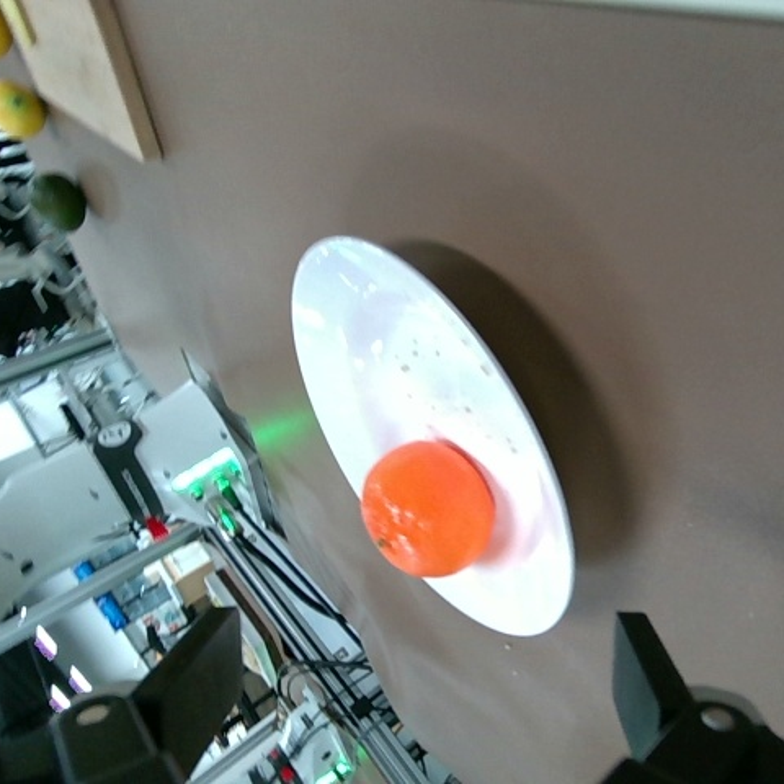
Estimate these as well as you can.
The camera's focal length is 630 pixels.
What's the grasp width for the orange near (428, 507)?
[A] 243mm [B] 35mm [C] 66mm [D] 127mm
[C] 66mm
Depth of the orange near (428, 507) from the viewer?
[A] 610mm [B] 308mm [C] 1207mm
[B] 308mm
